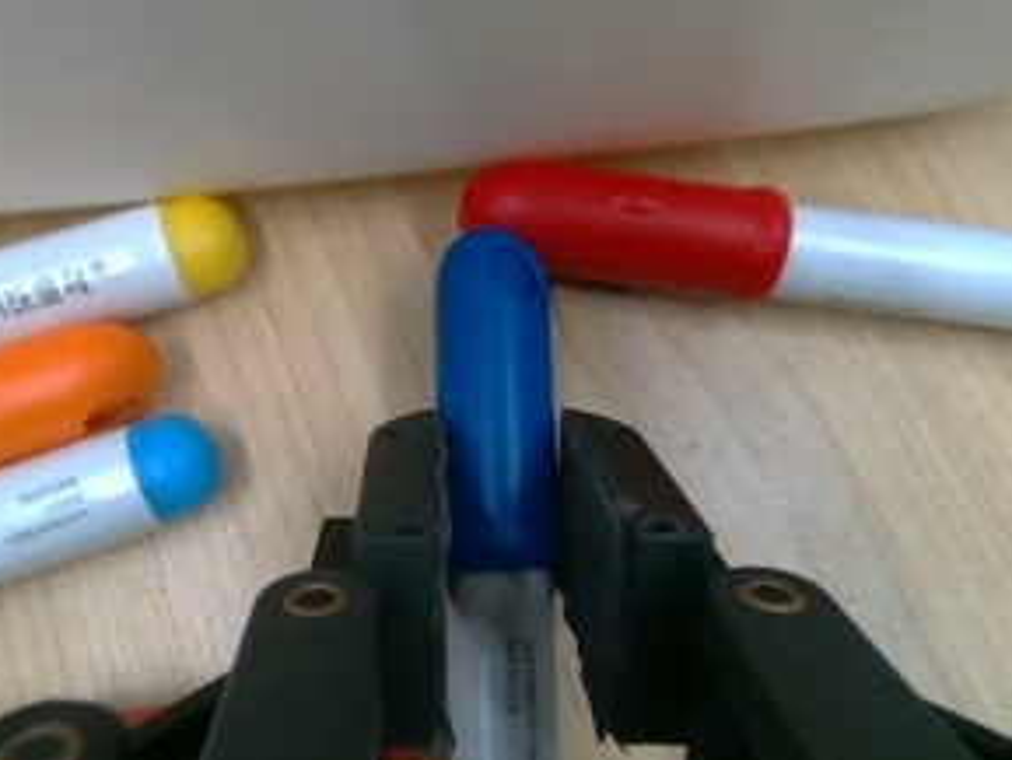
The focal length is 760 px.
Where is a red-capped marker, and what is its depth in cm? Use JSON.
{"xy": [621, 229], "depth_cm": 11.1}
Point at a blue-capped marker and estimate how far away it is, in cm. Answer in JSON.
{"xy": [68, 502], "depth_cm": 9.9}
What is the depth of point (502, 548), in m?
0.083
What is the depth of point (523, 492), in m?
0.085
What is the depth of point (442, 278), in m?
0.093
